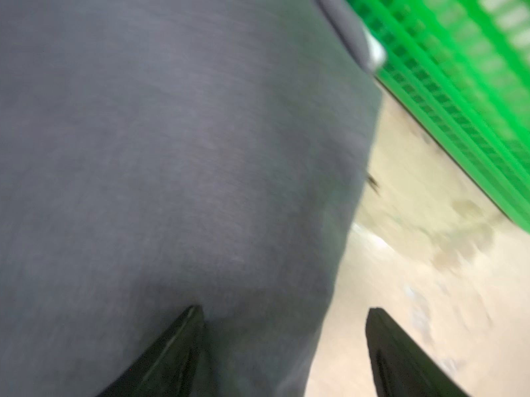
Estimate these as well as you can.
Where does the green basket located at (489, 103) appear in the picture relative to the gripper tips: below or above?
The green basket located at (489, 103) appears above the gripper tips in the picture.

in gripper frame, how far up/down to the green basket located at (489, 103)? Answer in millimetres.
Move 78 millimetres up.

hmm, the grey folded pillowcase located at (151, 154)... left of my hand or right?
Looks like left.

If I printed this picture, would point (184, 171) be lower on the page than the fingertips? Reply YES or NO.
NO.

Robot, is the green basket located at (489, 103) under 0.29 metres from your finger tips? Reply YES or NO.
YES

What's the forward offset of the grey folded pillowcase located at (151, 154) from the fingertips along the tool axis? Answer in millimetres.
About 20 millimetres, forward only.

